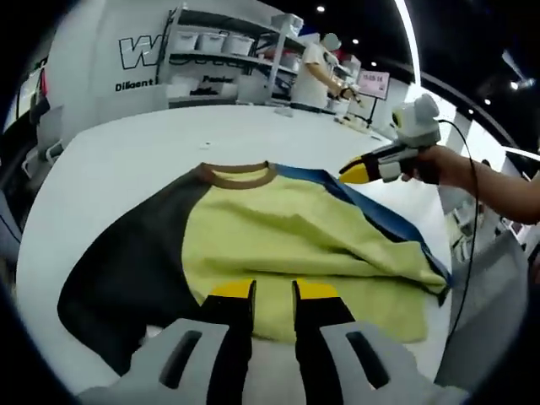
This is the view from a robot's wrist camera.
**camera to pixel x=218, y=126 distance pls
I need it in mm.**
508 mm.

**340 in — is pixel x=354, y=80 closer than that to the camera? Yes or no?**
Yes.

